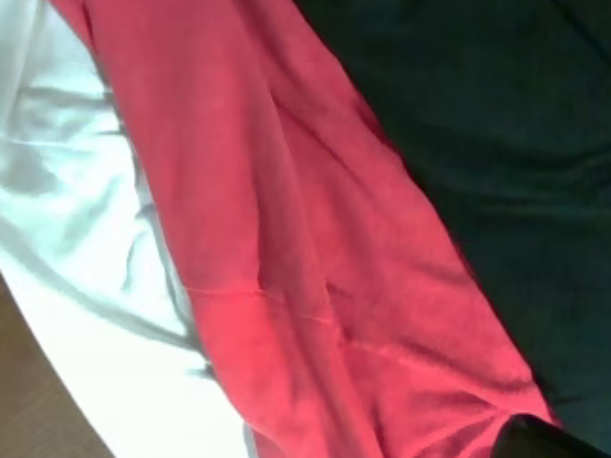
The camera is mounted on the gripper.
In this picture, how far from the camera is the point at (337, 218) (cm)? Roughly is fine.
approx. 23 centimeters
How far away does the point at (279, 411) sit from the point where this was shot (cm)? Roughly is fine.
approx. 23 centimeters
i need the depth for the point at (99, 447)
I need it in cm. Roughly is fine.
approx. 25 centimeters
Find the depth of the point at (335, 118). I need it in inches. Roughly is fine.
approx. 9 inches
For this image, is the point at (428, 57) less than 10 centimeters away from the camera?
no
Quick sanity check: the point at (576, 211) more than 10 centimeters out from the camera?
yes
